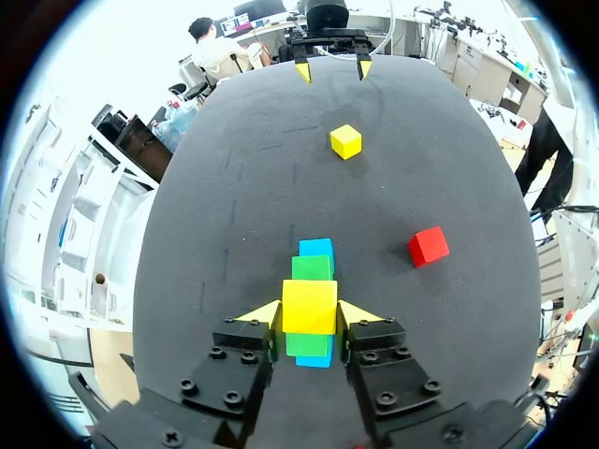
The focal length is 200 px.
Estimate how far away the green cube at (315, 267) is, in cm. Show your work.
Real span ≈ 2.9 cm
Edges: (292, 267), (330, 267)
Span in pixels = 330 - 292 = 38 px
Distance = focal length × real span / span in pixels = 200 × 2.9 / 38 = 15.3 cm
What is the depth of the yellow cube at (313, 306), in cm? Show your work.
Real span ≈ 3.0 cm
Edges: (282, 306), (335, 307)
Span in pixels = √((335 - 282)² + (307 - 306)²) = 53 px
Distance = focal length × real span / span in pixels = 200 × 3.0 / 53 = 11.3 cm
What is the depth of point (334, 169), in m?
0.25
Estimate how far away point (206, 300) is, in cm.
21.5
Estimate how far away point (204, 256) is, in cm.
23.8
